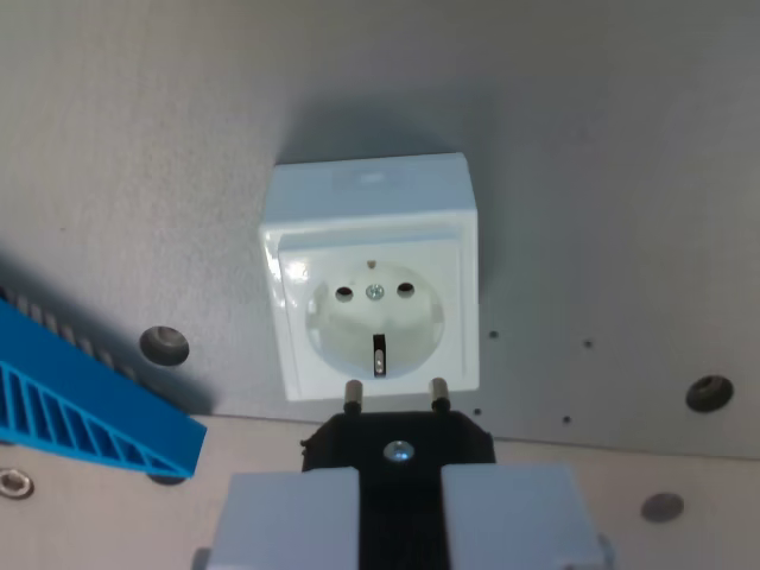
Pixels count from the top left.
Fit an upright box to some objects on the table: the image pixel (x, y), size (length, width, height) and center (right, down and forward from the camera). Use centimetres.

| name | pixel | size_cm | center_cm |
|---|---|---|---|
| white power socket | [372, 267] | [6.1, 5.9, 5.1] | [-0.1, -0.5, 22.7] |

